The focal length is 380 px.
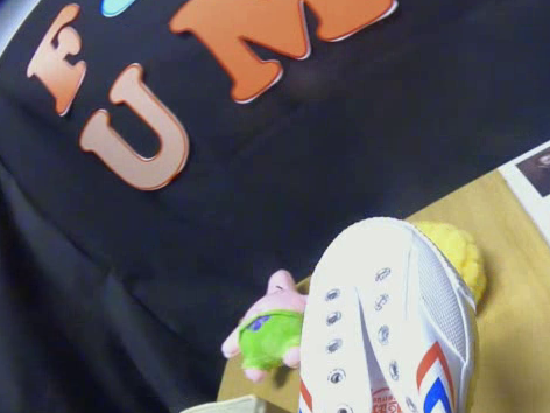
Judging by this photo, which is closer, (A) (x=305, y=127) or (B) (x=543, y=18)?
(B) (x=543, y=18)

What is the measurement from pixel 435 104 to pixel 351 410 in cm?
63.7

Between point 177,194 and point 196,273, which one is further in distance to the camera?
point 196,273

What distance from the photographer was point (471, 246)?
36.8cm

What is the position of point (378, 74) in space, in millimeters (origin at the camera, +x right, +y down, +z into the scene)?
(158, -274, 637)

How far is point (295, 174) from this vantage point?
31.00 inches

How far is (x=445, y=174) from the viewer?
26.94 inches

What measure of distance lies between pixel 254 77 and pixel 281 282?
44.0 cm

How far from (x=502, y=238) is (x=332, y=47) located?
480 millimetres

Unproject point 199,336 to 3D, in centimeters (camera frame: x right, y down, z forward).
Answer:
(-26.1, 42.9, 112.5)

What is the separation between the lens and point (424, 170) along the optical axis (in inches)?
27.38

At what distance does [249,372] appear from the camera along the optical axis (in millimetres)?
557

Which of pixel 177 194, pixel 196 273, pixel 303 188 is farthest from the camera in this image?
pixel 196 273

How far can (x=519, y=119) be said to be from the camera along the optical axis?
1.923 ft

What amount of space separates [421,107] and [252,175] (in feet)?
1.22

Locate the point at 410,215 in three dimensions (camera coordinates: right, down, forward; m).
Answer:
(0.276, 0.019, 0.748)

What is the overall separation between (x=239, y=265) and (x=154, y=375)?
47.9 cm

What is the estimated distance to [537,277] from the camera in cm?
34.2

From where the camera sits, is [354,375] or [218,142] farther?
[218,142]

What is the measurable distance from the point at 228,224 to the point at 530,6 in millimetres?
798

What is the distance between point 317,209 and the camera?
0.81 metres

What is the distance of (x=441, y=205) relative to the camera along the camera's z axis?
622 millimetres

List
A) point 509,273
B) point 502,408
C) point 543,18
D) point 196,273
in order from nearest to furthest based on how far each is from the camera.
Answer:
point 502,408 < point 509,273 < point 543,18 < point 196,273
